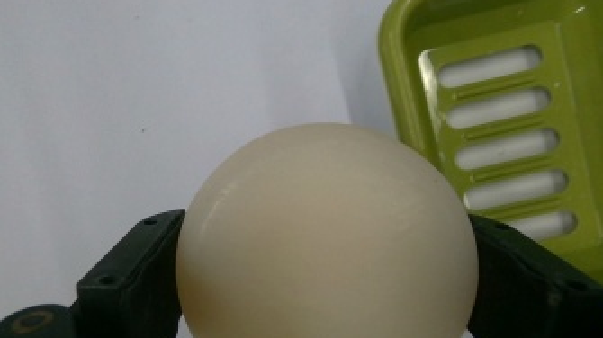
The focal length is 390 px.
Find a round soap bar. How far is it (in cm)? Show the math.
Location: (326, 252)
Edge pixels: (179, 270), (476, 270)
Span in the image = 476 - 179 = 297 px
Real span ~ 6.1 cm
Depth = focal length * real span / span in the image = 390 * 6.1 / 297 = 8.0 cm
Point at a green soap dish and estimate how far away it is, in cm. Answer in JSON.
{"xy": [522, 67], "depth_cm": 16.2}
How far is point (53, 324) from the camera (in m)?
0.062
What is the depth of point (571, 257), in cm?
15.6
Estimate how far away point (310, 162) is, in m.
0.074
